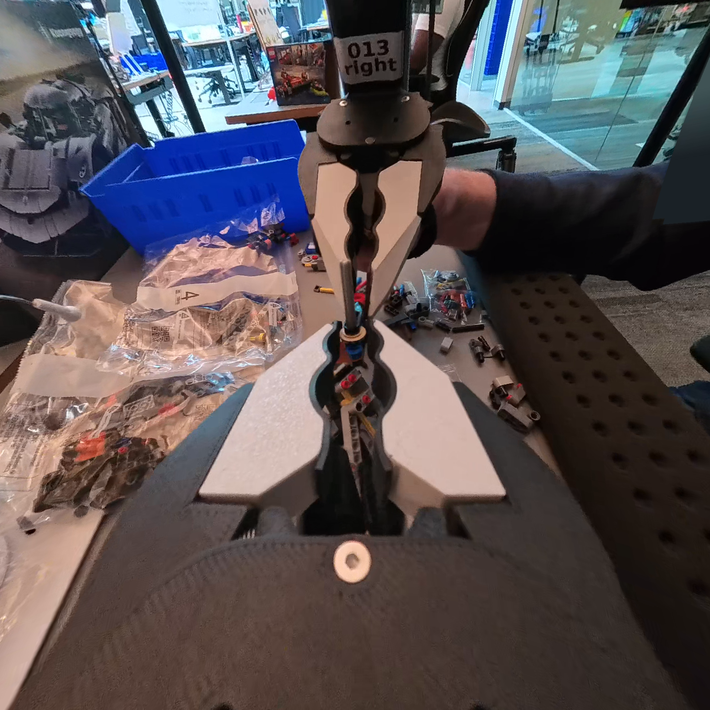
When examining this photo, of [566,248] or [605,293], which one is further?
[605,293]

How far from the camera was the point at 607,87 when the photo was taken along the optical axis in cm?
323.6

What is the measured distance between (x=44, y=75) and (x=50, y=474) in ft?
1.60

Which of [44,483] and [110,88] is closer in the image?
[44,483]

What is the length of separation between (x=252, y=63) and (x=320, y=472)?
6.22 m

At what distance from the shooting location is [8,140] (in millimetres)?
327

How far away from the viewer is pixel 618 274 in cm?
30.9

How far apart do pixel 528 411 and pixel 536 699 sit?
23.0 cm

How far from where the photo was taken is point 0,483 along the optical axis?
8.29 inches

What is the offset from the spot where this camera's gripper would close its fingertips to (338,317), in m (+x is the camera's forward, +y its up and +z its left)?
(0.179, 0.026, 0.018)

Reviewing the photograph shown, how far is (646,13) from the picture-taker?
309.2cm

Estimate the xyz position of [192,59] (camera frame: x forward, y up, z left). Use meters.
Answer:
(4.286, 4.253, 2.338)

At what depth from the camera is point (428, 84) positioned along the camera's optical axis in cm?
136.7

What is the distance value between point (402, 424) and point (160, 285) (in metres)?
0.38

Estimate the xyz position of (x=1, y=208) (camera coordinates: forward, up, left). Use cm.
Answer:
(31.9, 15.7, 37.8)

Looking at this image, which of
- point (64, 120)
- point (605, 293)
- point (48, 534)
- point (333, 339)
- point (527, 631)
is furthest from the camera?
point (605, 293)

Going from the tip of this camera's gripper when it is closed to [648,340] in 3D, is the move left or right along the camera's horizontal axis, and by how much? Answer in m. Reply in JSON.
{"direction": "right", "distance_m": 1.151}

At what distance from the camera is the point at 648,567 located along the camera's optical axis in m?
0.15

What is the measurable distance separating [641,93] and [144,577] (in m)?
4.82

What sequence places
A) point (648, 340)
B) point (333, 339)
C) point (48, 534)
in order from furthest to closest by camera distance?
1. point (648, 340)
2. point (48, 534)
3. point (333, 339)

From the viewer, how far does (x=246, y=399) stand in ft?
0.29

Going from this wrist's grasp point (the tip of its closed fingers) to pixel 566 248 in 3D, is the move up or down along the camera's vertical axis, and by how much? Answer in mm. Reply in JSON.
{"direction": "up", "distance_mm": 88}

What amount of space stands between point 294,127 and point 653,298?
64.53 inches

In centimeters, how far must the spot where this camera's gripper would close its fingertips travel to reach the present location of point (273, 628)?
12.3

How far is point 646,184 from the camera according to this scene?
27.1 centimetres

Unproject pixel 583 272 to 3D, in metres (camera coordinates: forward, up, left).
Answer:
(0.314, 0.087, -0.241)
